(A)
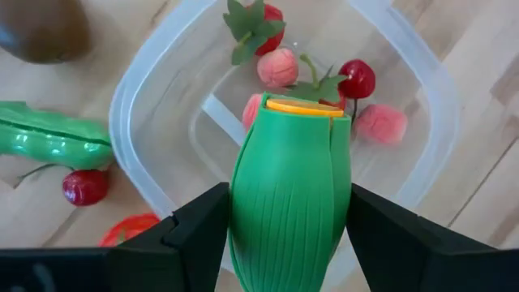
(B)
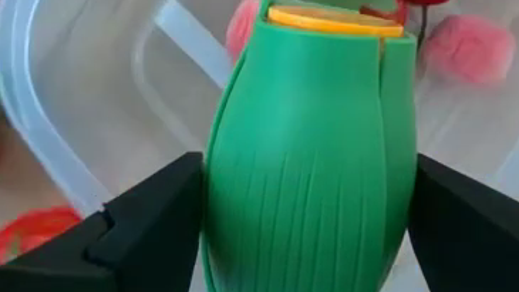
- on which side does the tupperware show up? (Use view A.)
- Left.
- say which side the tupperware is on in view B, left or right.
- Left.
